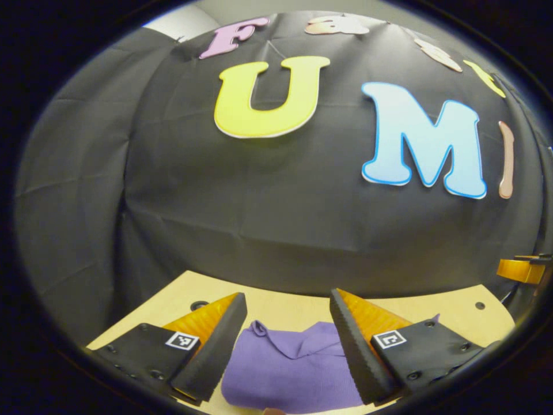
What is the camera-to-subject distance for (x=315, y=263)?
1.564 feet

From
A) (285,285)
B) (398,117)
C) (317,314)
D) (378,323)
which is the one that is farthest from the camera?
(285,285)

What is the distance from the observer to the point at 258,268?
20.87 inches

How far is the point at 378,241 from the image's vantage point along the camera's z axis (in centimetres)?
41.9

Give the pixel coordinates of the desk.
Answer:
[288,309]

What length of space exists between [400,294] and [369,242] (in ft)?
0.87

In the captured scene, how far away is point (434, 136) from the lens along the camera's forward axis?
310 millimetres

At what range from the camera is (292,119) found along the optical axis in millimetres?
451

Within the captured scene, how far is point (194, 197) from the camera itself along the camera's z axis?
0.56 meters

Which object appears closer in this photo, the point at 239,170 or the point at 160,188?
the point at 239,170

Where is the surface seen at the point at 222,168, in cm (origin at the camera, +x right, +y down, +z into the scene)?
(-16.2, -13.3, 51.9)

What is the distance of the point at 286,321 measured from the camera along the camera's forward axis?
0.39 m

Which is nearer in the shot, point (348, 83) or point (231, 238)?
point (348, 83)

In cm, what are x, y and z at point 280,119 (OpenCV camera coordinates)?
(0.9, -27.8, 46.0)

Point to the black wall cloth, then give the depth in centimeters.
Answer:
[265, 219], 49.7 centimeters

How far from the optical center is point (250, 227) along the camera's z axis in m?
0.51

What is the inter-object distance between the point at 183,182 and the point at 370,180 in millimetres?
567

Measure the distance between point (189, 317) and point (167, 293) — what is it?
1.671 feet

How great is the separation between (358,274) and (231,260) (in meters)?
0.39
